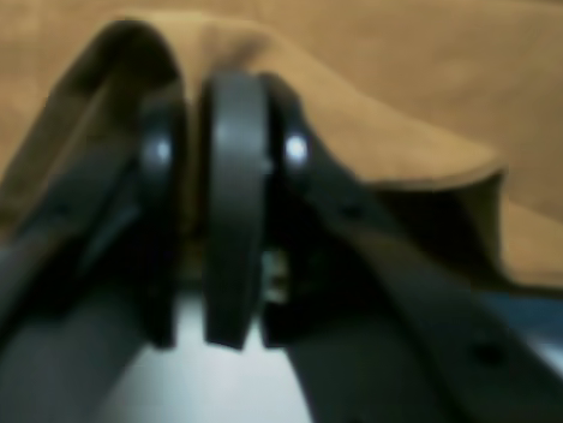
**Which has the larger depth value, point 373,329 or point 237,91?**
Point 237,91.

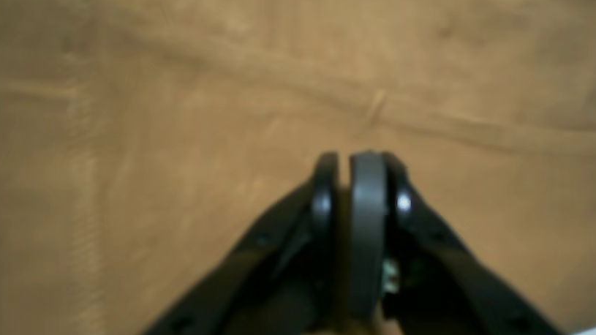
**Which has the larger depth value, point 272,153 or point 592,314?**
Point 592,314.

